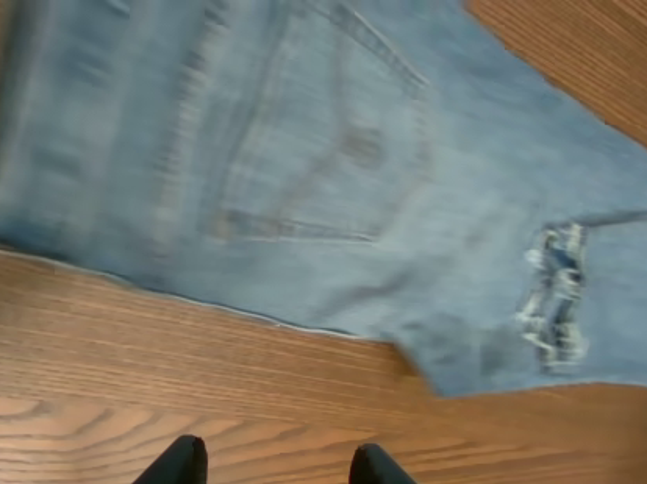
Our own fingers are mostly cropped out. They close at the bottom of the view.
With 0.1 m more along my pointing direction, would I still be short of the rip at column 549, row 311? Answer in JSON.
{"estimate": true}
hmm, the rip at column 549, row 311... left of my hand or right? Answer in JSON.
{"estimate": "right"}
